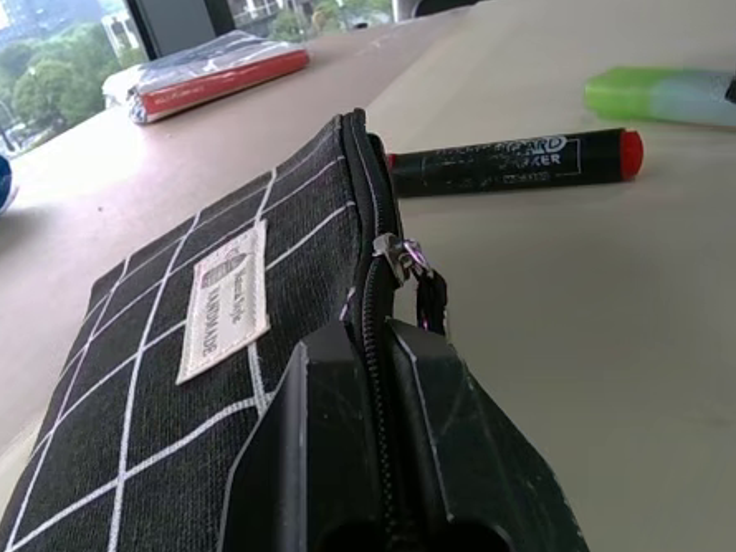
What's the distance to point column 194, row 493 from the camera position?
Maybe 115 mm.
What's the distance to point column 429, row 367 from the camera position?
Maybe 78 mm.
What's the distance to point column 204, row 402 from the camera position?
Maybe 133 mm.
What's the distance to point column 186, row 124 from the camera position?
Maybe 526 mm.
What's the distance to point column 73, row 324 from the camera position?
Maybe 258 mm.
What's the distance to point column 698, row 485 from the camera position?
Maybe 126 mm.
